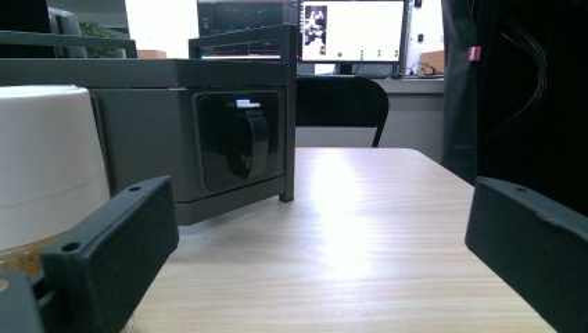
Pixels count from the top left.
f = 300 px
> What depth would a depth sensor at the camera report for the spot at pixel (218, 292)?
15.2 cm
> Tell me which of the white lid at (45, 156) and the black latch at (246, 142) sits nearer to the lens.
the white lid
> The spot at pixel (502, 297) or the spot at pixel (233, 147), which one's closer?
the spot at pixel (502, 297)
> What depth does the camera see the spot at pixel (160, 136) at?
18.0 cm
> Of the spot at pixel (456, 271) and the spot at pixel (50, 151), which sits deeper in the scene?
the spot at pixel (456, 271)
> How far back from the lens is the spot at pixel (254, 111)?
19.4 cm
